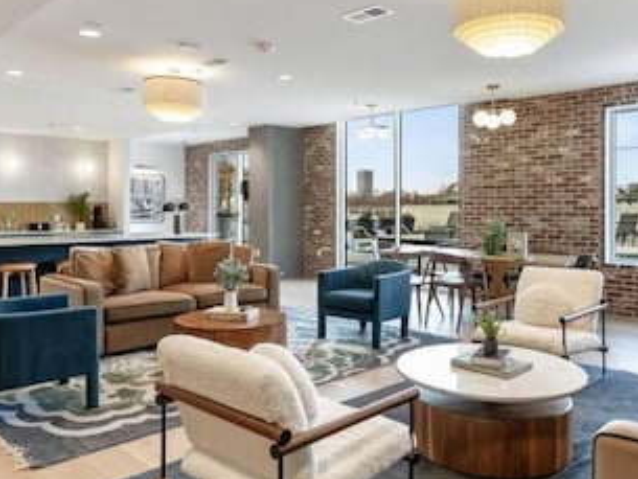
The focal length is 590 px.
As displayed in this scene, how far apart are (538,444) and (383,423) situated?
36.7 inches

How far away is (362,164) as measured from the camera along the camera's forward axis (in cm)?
1022

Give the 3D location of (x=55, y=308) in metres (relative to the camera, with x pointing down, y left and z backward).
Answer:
(0.50, 1.93, -4.50)

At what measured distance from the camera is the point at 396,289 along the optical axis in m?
5.75

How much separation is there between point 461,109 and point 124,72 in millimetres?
4709

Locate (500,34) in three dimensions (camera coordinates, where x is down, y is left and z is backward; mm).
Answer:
(-1084, -966, -3025)

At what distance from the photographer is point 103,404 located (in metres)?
4.12

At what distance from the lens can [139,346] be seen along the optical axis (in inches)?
218

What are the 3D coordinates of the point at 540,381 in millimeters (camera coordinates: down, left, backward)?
(741, -1171, -3077)

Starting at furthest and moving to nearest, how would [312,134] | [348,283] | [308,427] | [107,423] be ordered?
[312,134] → [348,283] → [107,423] → [308,427]

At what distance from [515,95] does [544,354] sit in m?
5.01

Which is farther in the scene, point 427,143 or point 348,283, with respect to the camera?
point 427,143

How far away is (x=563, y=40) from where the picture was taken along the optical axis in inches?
200

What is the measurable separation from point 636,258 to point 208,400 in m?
6.54

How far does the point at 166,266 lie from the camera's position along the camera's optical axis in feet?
20.9

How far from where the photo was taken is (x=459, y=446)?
9.92 feet

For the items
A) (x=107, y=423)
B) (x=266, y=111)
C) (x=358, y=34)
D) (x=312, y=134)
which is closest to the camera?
(x=107, y=423)

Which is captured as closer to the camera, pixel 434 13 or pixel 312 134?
pixel 434 13

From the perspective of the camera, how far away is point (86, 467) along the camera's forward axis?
10.5 feet

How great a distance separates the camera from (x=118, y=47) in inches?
213

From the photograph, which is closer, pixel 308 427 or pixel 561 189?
pixel 308 427

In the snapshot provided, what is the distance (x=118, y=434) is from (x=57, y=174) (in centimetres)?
975

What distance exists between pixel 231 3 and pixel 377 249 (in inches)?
233
